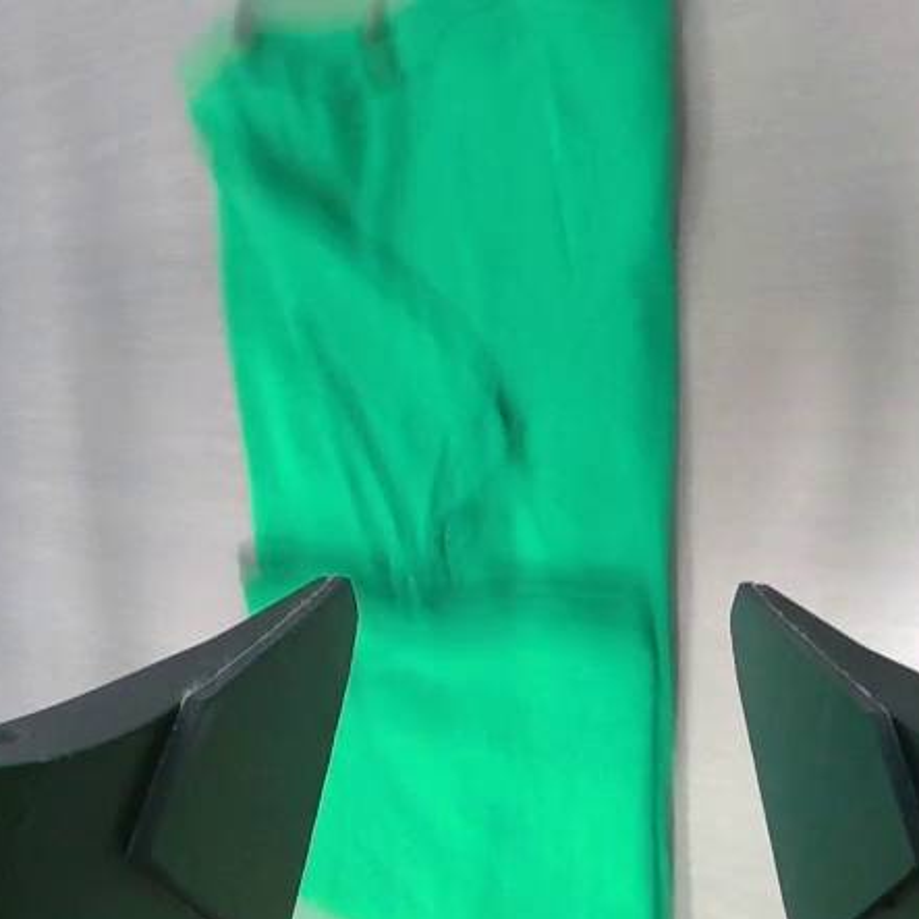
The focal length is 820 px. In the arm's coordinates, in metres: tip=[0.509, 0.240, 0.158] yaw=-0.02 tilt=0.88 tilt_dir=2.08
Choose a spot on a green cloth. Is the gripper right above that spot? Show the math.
Green cloth: pixel (447, 212)
Spot straight below the gripper: (762, 501)
Error right in the picture ≈ -0.122 m
Error up in the picture ≈ 0.100 m
Picture right, in the arm's axes = (cos(yaw), sin(yaw)) = (cos(-0.02), sin(-0.02)) = (1.000, -0.020)
Picture up, in the arm's axes = (-sin(yaw), cos(yaw)) = (0.020, 1.000)
Move = error right × picture right + error up × picture up = -0.122 × (1.000, -0.020) + 0.100 × (0.020, 1.000) = (-0.120, 0.102) m
New position = tip + move = (0.509, 0.240) + (-0.120, 0.102) = (0.389, 0.342) m
Distance to move = √((-0.120)² + 0.102²) = 0.157 m
Lined up (within 0.02 m)? 0.157 ≥ 0.02, so no
